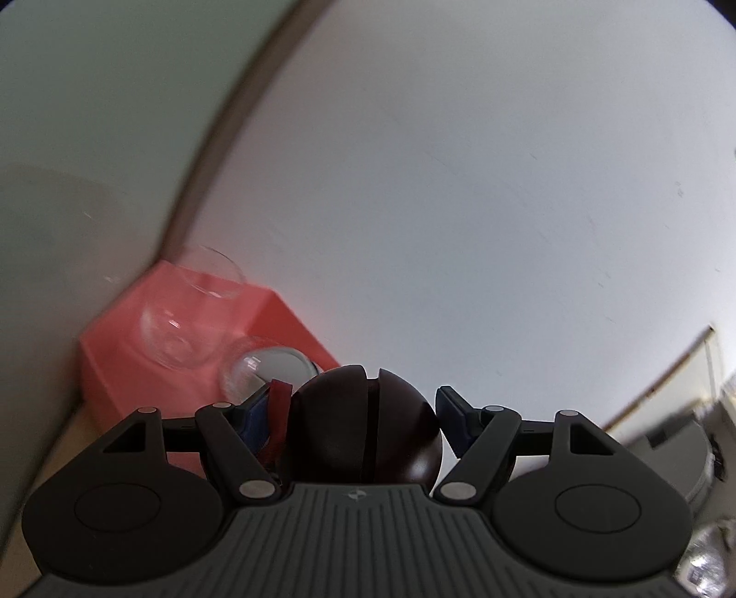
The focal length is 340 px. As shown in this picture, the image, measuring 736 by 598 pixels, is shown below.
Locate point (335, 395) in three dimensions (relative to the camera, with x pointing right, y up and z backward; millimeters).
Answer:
(-8, -29, -113)

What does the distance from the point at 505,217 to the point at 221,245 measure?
1.057 feet

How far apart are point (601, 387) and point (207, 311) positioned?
0.63 meters

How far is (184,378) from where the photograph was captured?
13.17 inches

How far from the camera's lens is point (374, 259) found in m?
0.38

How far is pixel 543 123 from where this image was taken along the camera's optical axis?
28.9 centimetres

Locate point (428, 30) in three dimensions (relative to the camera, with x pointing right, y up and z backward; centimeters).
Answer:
(6.5, 26.3, -24.4)

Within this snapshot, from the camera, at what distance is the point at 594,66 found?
24.0 centimetres

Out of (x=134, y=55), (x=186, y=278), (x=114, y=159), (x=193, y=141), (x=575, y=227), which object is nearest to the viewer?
(x=134, y=55)

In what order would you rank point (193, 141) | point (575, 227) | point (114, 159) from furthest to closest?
point (575, 227), point (193, 141), point (114, 159)

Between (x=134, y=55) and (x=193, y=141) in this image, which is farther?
(x=193, y=141)

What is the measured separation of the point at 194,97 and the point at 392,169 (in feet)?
0.66

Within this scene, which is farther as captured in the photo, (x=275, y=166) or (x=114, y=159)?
(x=275, y=166)

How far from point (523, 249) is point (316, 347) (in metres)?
0.27

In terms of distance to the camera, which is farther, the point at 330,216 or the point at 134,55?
the point at 330,216

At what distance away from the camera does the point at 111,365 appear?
269 millimetres

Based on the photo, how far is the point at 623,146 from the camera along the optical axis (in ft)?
0.94

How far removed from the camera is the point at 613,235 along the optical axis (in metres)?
0.35

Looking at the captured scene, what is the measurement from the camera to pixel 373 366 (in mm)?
452

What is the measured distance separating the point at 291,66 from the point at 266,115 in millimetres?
56

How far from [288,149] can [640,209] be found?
44.0cm

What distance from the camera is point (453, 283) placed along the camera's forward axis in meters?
0.39

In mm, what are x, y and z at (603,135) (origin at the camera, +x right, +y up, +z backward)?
(279, 198, -285)
